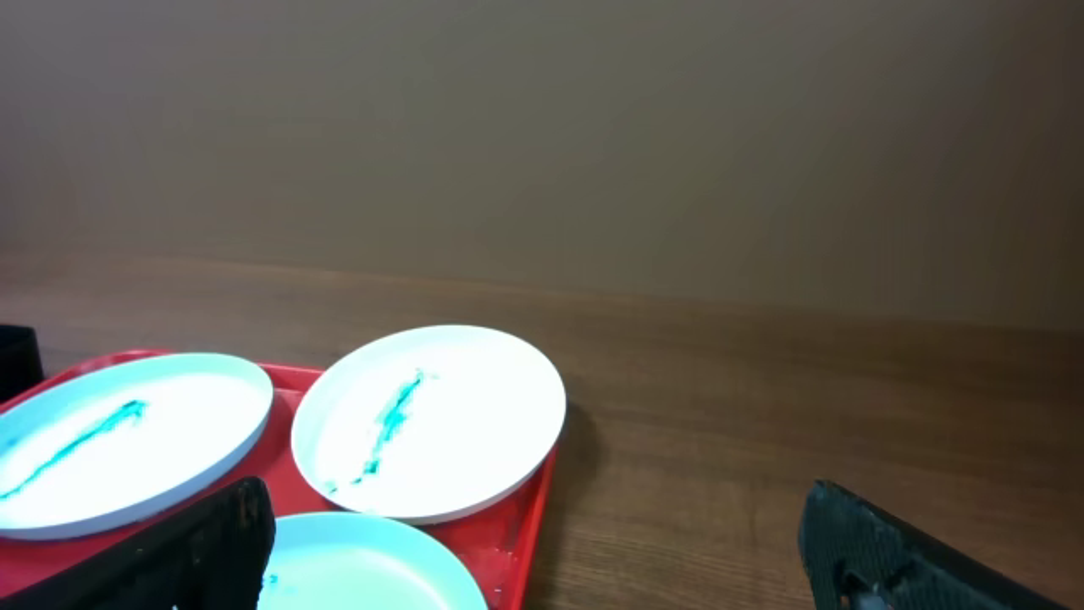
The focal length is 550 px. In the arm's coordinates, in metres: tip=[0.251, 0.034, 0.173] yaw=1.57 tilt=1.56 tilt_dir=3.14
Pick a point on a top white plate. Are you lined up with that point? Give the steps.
Top white plate: at (431, 417)
Spot straight below the gripper: below the image
Offset right in the image ≈ -0.074 m
Offset up in the image ≈ 0.248 m
Image right, in the arm's axes = (cos(yaw), sin(yaw)) = (cos(1.57), sin(1.57)) = (0.001, 1.000)
Image up, in the arm's axes = (-sin(yaw), cos(yaw)) = (-1.000, 0.001)
Move = offset right × image right + offset up × image up = -0.074 × (0.001, 1.000) + 0.248 × (-1.000, 0.001) = (-0.248, -0.074) m
New position = tip + move = (0.251, 0.034) + (-0.248, -0.074) = (0.003, -0.040) m
Distance to move = √((-0.248)² + (-0.074)²) = 0.259 m
Lined up (within 0.02 m)? 0.259 ≥ 0.02, so no
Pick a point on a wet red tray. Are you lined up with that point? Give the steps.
Wet red tray: at (492, 536)
Spot straight below the gripper: below the image
Offset right in the image ≈ -0.024 m
Offset up in the image ≈ 0.153 m
Image right, in the arm's axes = (cos(yaw), sin(yaw)) = (cos(1.57), sin(1.57)) = (0.001, 1.000)
Image up, in the arm's axes = (-sin(yaw), cos(yaw)) = (-1.000, 0.001)
Move = offset right × image right + offset up × image up = -0.024 × (0.001, 1.000) + 0.153 × (-1.000, 0.001) = (-0.153, -0.024) m
New position = tip + move = (0.251, 0.034) + (-0.153, -0.024) = (0.098, 0.010) m
Distance to move = √((-0.153)² + (-0.024)²) = 0.155 m
Lined up (within 0.02 m)? 0.155 ≥ 0.02, so no
